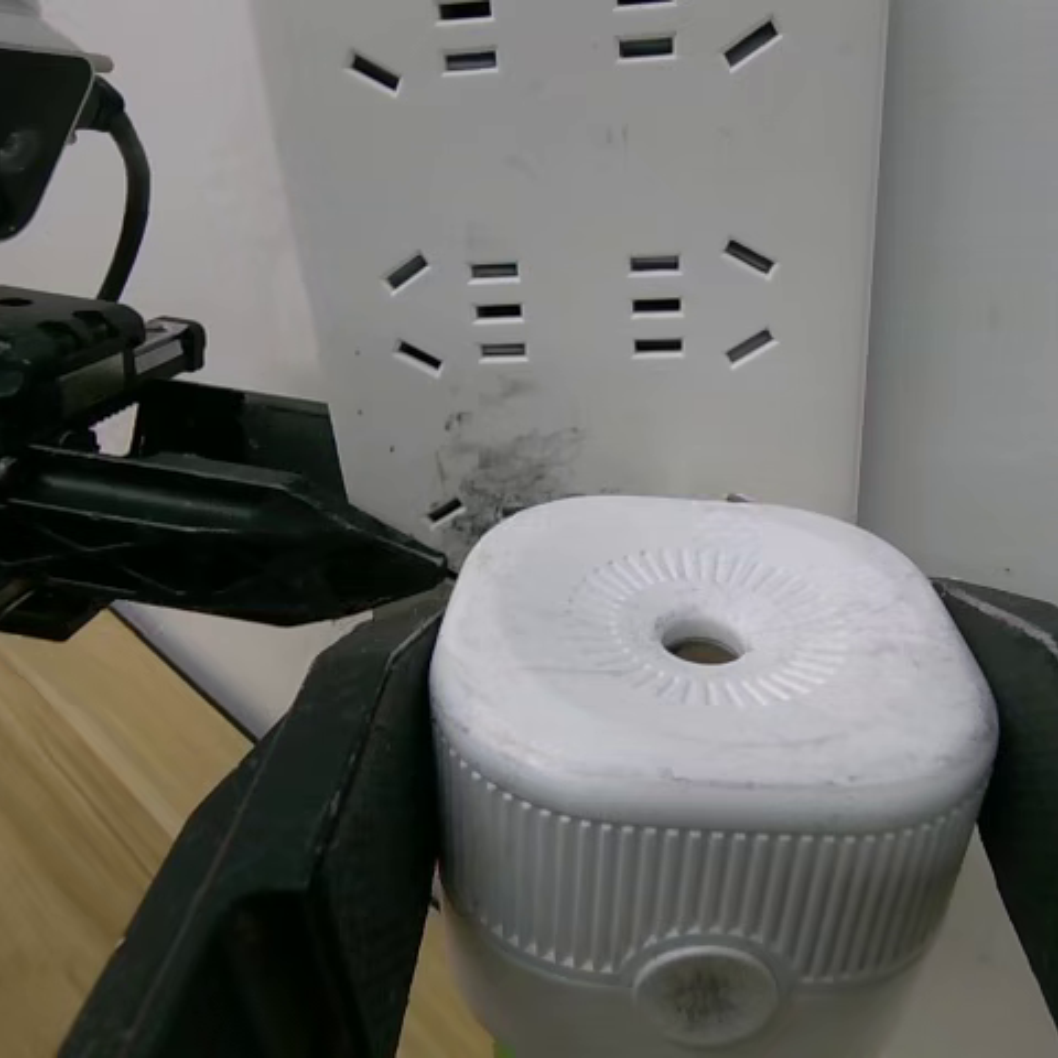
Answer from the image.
Please check if the mosquito repellent heater at pixel column 706, row 761's width goes beyond 11 cm.
1. Yes
2. No
=> 2
Looking at this photo, what's the depth of the mosquito repellent heater at pixel column 706, row 761?
1. 6.9 cm
2. 4.3 cm
=> 1
